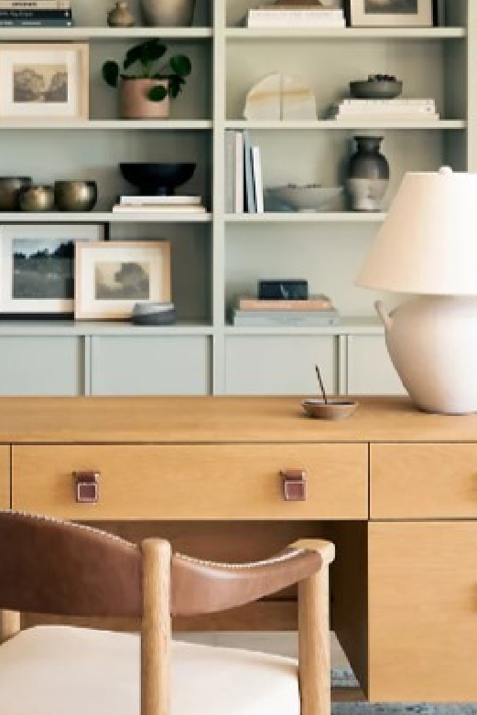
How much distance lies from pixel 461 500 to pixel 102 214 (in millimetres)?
2763

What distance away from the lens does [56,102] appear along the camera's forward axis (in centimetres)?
581

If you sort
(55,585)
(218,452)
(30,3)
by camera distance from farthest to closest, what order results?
(30,3) → (218,452) → (55,585)

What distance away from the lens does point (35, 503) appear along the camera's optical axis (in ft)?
10.3

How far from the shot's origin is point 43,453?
124 inches

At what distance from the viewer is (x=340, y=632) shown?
140 inches

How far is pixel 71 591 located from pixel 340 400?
133 cm

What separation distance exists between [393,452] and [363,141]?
283 centimetres

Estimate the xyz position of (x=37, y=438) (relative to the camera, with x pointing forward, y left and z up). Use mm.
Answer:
(3137, 385, -155)

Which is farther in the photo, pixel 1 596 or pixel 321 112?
pixel 321 112

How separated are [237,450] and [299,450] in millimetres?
119

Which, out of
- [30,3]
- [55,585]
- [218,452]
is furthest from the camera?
[30,3]

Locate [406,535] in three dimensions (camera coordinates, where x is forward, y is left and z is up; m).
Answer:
(3.17, -0.32, -0.34)

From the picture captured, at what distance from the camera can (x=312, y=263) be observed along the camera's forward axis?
6044 mm

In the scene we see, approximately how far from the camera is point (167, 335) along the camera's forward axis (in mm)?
5632

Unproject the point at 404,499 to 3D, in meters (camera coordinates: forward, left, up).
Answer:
(3.17, -0.32, -0.27)

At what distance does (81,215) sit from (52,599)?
3523mm

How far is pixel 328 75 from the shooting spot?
19.6ft

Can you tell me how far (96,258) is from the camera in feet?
19.1

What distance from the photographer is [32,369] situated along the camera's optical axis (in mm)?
5634

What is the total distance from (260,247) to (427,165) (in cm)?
67

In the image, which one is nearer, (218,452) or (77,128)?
(218,452)

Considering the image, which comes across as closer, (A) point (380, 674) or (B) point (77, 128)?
(A) point (380, 674)
